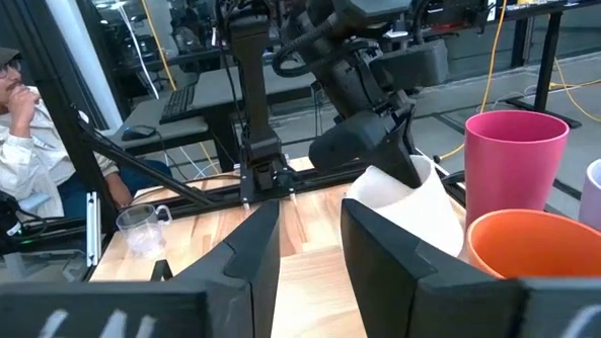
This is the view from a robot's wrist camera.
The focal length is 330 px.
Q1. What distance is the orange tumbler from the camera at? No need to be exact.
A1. 23 centimeters

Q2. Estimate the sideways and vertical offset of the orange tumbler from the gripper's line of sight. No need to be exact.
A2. right: 16 centimeters, down: 8 centimeters

